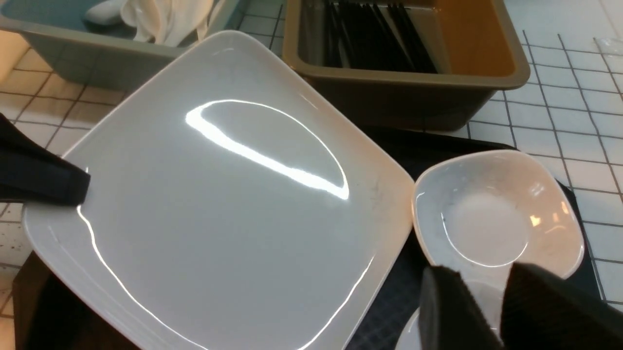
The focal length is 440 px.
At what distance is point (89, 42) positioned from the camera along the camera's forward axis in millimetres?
405

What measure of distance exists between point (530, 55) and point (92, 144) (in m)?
0.537

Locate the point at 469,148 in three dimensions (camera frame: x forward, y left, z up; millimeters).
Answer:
(460, -155, 37)

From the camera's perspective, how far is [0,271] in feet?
1.173

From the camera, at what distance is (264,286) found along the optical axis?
0.304 metres

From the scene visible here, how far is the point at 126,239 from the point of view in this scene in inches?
10.70

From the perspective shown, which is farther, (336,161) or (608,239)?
(608,239)

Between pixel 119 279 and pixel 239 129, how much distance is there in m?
0.125

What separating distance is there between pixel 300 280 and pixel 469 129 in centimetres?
28.2

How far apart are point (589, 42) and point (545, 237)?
1.255 feet

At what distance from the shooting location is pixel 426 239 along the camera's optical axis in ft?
1.196

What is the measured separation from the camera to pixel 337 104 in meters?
0.442

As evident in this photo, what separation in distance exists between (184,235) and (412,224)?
0.615ft

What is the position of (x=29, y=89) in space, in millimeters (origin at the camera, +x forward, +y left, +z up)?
(494, 325, 105)

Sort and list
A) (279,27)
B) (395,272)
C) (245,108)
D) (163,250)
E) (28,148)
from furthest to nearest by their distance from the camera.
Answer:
(279,27), (395,272), (245,108), (163,250), (28,148)

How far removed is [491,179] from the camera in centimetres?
42.6

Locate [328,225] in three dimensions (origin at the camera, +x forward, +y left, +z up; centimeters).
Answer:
(33.6, -0.6, -3.3)

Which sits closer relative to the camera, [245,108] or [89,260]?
[89,260]

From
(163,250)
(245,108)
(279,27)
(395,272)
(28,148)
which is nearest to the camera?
(28,148)

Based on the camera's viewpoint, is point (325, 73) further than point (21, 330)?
Yes

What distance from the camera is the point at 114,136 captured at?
27.9 cm

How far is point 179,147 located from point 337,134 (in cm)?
12.3

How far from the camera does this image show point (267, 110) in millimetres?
330
